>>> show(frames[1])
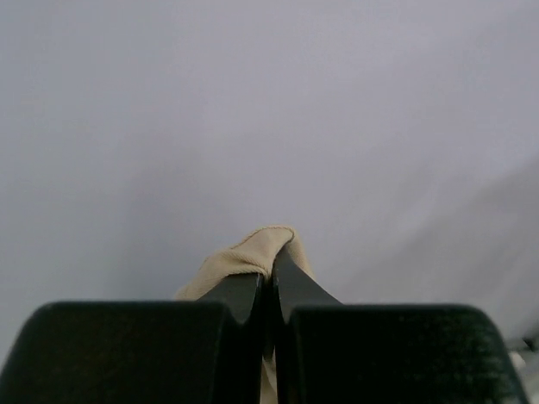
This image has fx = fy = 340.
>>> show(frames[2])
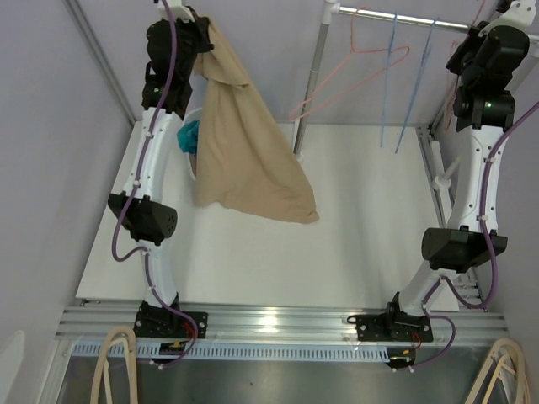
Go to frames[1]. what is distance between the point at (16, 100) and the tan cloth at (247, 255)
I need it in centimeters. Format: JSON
{"result_cm": 26.6}
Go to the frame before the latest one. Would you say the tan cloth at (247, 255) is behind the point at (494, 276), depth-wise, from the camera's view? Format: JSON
{"result": false}
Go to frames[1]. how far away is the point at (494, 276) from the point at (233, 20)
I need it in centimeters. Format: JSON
{"result_cm": 59.7}
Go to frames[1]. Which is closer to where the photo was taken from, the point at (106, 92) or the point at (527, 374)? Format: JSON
{"result": "point at (106, 92)"}
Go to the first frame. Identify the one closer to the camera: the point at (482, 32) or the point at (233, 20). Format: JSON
{"result": "point at (233, 20)"}
